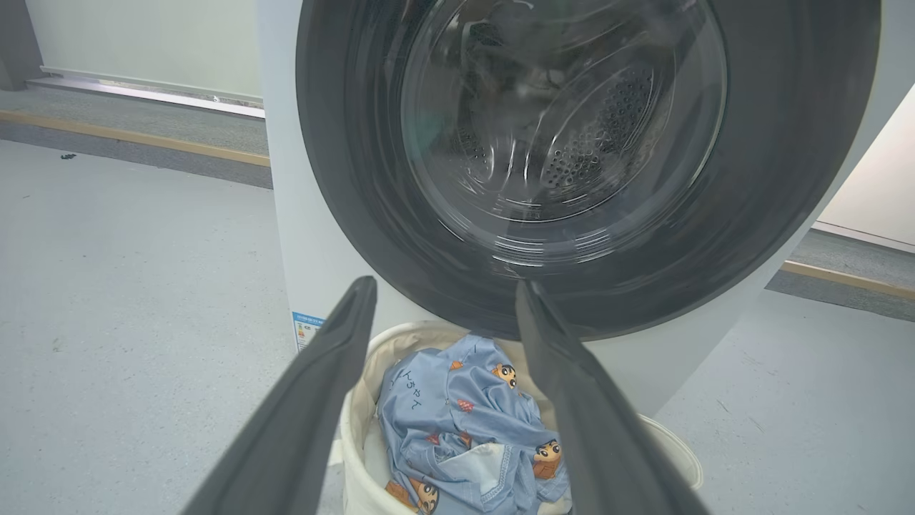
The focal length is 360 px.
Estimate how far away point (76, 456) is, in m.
0.462
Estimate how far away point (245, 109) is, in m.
1.219
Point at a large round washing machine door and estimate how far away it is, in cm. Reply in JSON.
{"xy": [343, 179], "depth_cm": 37.7}
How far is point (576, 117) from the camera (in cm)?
35.7
